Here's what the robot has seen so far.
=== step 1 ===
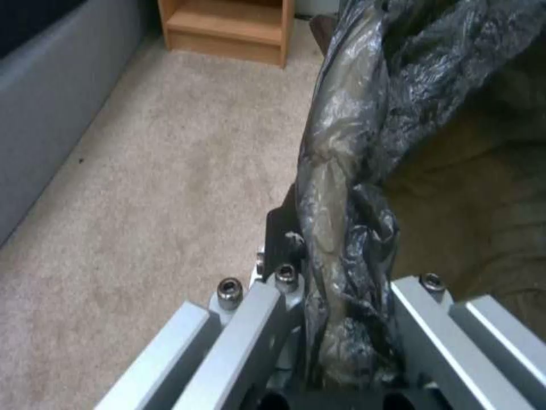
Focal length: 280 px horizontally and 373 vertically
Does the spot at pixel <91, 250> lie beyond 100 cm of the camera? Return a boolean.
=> False
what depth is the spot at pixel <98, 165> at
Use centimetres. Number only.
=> 61.0
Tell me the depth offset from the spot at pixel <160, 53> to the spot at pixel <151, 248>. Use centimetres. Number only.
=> -36.4
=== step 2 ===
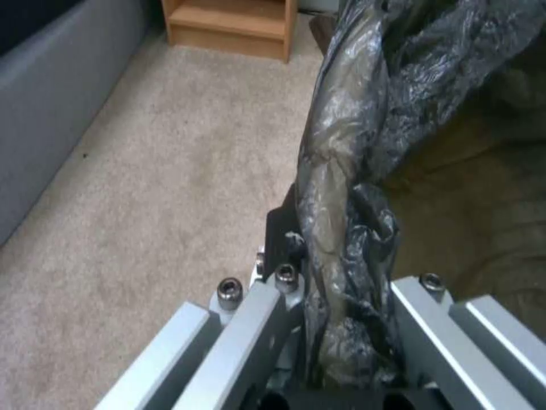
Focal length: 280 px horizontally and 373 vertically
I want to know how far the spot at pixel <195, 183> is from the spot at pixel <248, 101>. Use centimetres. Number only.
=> 26.0
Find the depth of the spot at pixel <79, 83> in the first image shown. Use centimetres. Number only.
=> 61.7
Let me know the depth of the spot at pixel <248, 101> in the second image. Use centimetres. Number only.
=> 75.5
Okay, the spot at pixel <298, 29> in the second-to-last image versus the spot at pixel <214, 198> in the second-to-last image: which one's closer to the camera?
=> spot at pixel <214, 198> in the second-to-last image
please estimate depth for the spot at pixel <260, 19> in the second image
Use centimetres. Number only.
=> 87.6
